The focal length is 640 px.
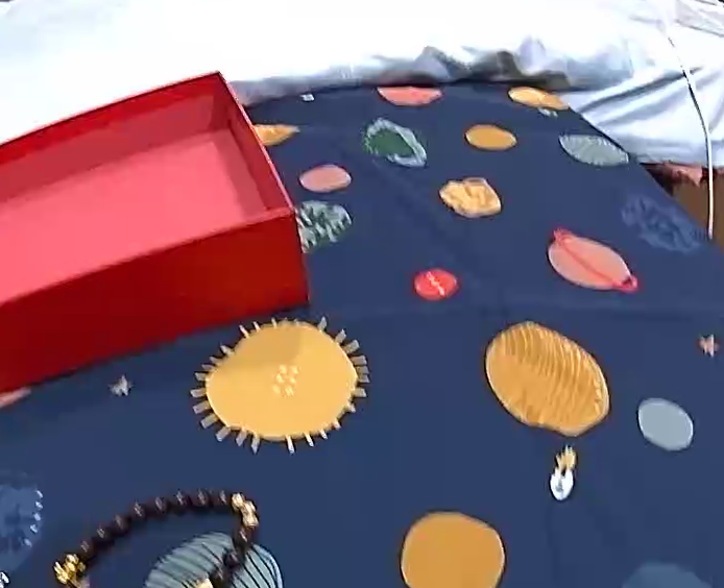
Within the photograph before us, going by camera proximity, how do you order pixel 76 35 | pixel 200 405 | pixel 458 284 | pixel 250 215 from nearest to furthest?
1. pixel 200 405
2. pixel 458 284
3. pixel 250 215
4. pixel 76 35

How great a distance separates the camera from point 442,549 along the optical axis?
0.198 metres

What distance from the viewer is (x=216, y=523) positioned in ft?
0.692

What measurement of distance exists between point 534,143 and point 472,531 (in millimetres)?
298

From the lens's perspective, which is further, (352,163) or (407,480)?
(352,163)

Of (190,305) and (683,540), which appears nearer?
(683,540)

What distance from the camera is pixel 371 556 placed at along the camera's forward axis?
198 millimetres

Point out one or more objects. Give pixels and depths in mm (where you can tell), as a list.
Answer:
- pale blue pillow (331, 4): 656 mm
- empty red box (59, 346): 265 mm
- navy planet-print cloth (590, 578): 186 mm
- dark bead bracelet (159, 561)

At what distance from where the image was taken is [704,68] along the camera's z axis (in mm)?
538

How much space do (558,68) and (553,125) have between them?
103 mm

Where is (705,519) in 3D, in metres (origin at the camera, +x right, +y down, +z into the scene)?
(0.127, 0.070, 0.199)

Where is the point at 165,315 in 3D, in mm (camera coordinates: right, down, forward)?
(-85, 8, 274)

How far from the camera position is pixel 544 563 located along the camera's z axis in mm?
191

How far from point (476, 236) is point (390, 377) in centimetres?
11.2

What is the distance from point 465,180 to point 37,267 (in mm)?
261

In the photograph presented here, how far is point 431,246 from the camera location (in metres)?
0.330

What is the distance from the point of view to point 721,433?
0.228 meters

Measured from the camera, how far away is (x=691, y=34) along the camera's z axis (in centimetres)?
58.5
